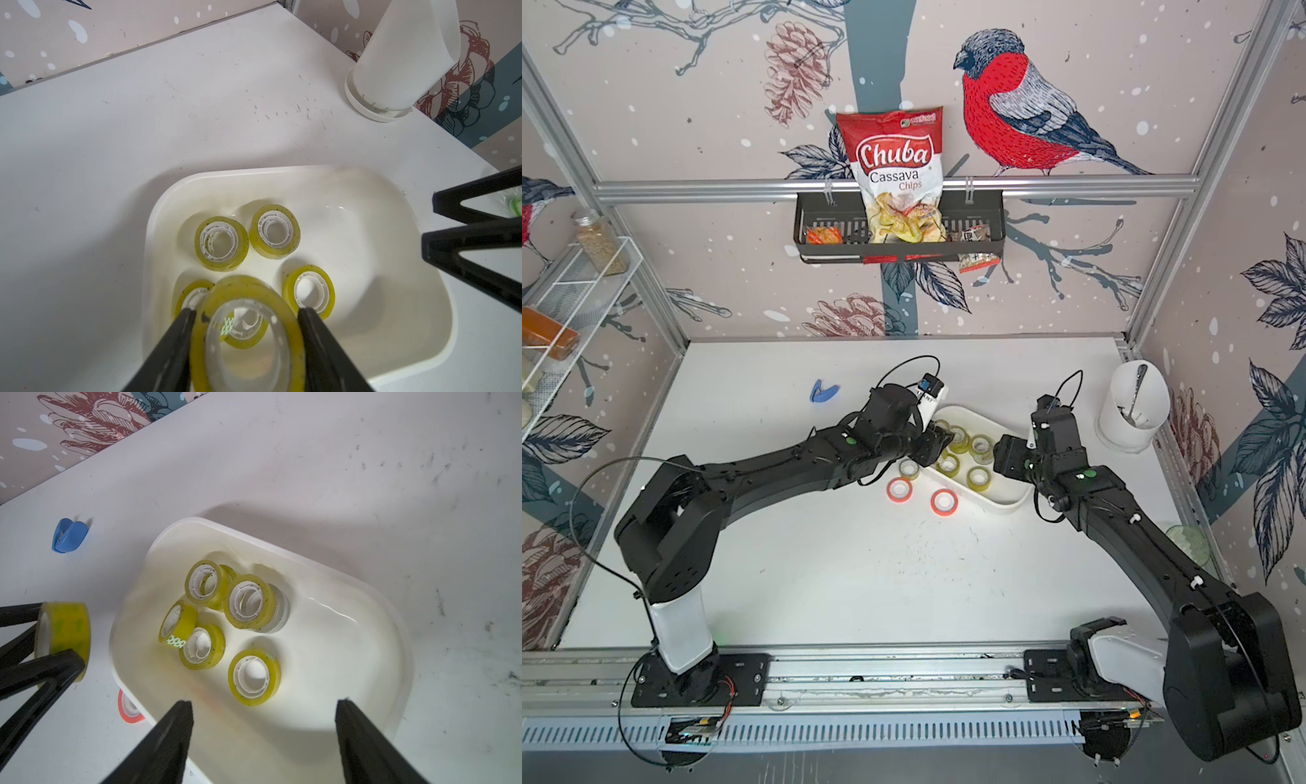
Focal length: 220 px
Q1. what is distance of the loose rolls at x=221, y=242 to the camera
Give it in centimetres. Number only.
A1. 21.1

Q2. Straight-line distance, the point at x=70, y=62 to the loose rolls at x=221, y=242, in centimetres? Number only.
A2. 37.1

Q3. Now find how far the point at x=147, y=95 is from the point at x=22, y=201. Give it in centimetres. Number only.
A3. 18.9

Q4. Report the depth value at the point at x=70, y=62. Give it in centimetres. Number only.
A4. 32.3

Q5. If you stretched a string from the point at x=403, y=177 straight to the point at x=393, y=204, how long would it be, in centimetres? Number only.
A5. 12.8

Q6. What's the depth of the point at x=393, y=204 in this frame, in centimetres? Number only.
A6. 23.8

